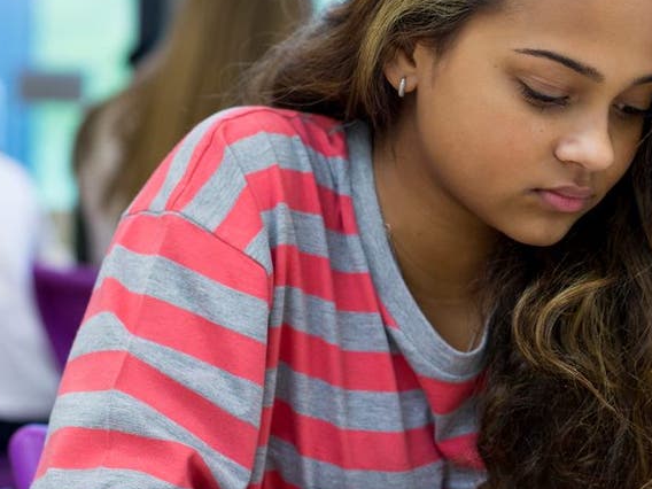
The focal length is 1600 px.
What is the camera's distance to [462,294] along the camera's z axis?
4.48ft

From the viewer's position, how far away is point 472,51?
1228 mm

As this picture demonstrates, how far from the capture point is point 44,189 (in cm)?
667

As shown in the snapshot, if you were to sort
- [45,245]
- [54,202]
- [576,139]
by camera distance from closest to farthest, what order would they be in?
[576,139] → [45,245] → [54,202]

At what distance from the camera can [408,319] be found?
128 centimetres

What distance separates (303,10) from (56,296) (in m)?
1.17

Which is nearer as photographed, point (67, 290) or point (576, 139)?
point (576, 139)

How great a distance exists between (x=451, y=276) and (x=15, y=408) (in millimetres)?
2001

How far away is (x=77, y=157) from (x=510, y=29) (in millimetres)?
1926

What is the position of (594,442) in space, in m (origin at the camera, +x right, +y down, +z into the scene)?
(0.21, 0.16, 1.26)

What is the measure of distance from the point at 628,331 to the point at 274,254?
0.30 m

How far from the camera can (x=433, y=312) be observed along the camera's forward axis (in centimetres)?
135

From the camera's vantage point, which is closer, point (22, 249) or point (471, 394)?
point (471, 394)

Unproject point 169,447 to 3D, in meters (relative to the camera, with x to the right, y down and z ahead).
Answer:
(-0.11, 0.14, 1.12)

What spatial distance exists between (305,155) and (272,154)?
4 cm

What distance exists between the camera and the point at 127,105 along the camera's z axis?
9.69 feet

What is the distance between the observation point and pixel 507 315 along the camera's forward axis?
131 centimetres

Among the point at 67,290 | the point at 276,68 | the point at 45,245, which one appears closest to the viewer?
the point at 276,68

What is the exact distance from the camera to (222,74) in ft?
8.32

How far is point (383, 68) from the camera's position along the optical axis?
130 centimetres

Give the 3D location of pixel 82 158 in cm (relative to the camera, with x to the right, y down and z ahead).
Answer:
(-46, -16, 303)

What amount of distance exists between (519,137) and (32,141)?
5.64 metres

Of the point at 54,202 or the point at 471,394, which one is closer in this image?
the point at 471,394
